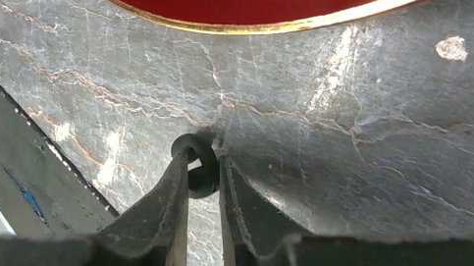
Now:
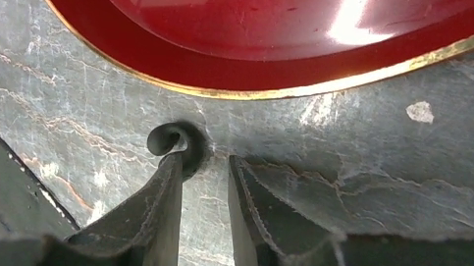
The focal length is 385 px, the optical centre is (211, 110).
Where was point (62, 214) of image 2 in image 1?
[68, 168]
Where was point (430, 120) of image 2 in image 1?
[463, 57]
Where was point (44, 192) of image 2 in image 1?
[50, 146]
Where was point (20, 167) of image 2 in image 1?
[26, 121]
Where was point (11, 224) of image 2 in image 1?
[19, 178]
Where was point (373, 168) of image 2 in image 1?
[394, 113]
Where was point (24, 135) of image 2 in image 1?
[28, 89]
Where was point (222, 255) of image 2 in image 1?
hidden
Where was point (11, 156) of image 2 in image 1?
[17, 110]
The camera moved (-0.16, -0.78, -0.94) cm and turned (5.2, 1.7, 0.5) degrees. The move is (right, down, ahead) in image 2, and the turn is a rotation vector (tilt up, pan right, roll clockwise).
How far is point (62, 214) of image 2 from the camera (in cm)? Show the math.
Match in image 1: (68, 168)
Lens distortion: small
With the camera's turn undone = (68, 168) rotated by (-5.2, -1.7, -0.5) degrees = (53, 207)
Shift in x = 53 - 62 = -9 px, too small to triangulate
Depth ~ 24.6 cm
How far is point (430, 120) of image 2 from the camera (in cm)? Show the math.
Match in image 1: (463, 57)
Lens distortion: small
With the camera's turn undone = (463, 57) rotated by (-5.2, -1.7, -0.5) degrees = (445, 91)
Shift in y = 91 - 120 = -29 px
Pixels from centre = 91 - 110 = -19 px
Depth = (focal length * move down - pixels from centre * move ahead) / shift = (385 * (-0.78) - (-19) * (-0.94)) / (-29) = (-300.3 - 17.86) / (-29) = -318.16 / (-29) = 11.0 cm
